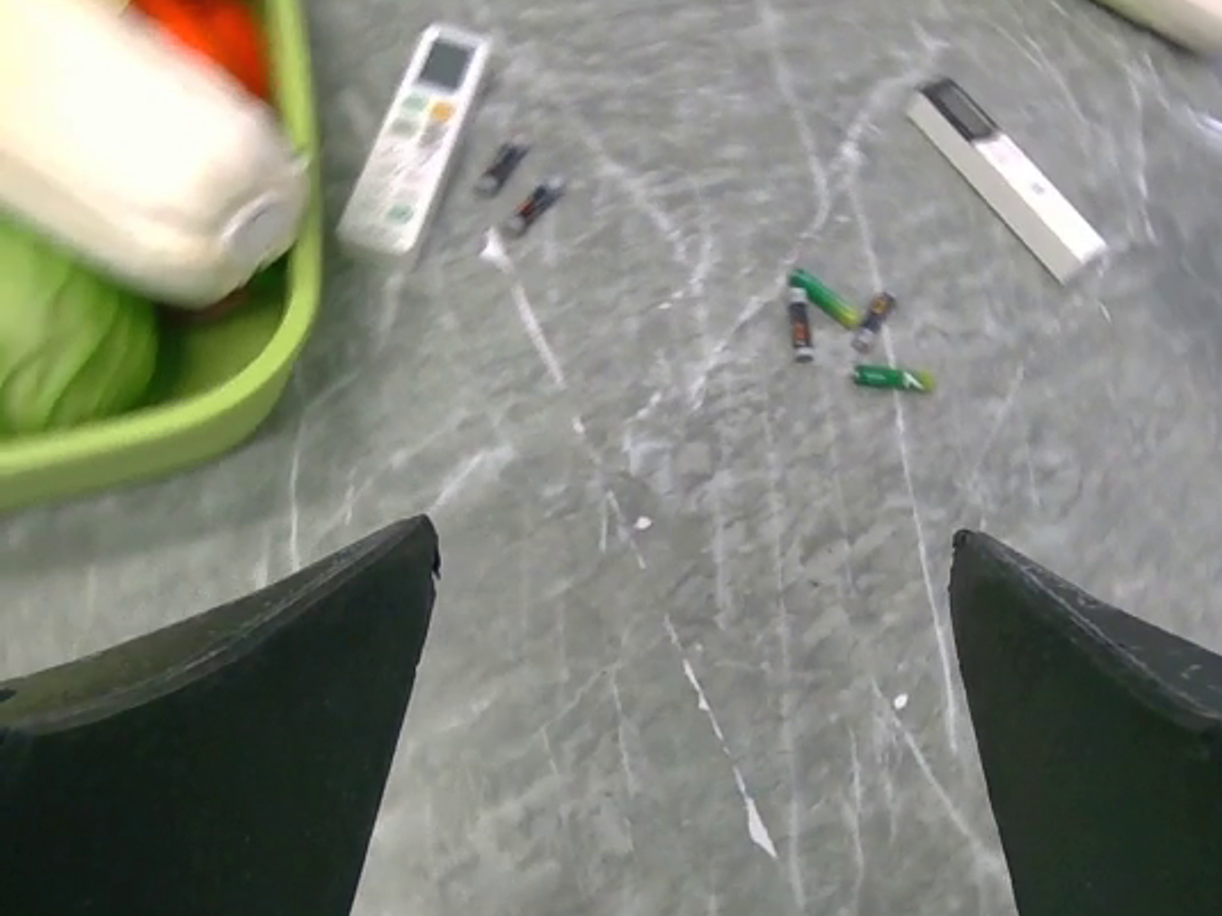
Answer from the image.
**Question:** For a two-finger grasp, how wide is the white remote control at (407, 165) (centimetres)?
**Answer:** It's about 3.7 cm across.

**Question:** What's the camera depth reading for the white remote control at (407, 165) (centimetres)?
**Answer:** The depth is 43.7 cm.

